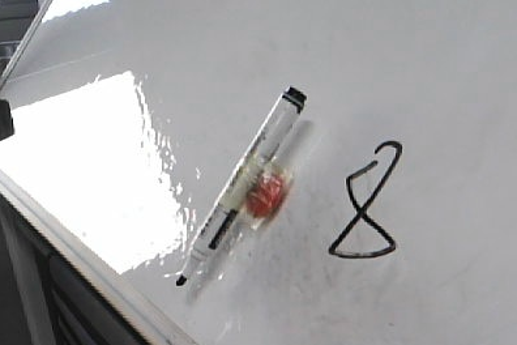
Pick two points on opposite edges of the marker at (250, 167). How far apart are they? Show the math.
Real size ≈ 14.8 cm
Edges: (180, 285), (297, 90)
Size in the image = sqrt((297 - 180)^2 + (285 - 90)^2) = 227 px
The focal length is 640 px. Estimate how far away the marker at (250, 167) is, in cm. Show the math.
Distance from the camera = focal length * real size / size in the image = 640 * 14.8 / 227 = 41.7 cm
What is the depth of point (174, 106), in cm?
52.4
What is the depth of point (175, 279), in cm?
43.2
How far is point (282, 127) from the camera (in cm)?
38.0
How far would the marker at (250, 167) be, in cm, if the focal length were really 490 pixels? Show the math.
Distance from the camera = focal length * real size / size in the image = 490 * 14.8 / 227 = 31.9 cm
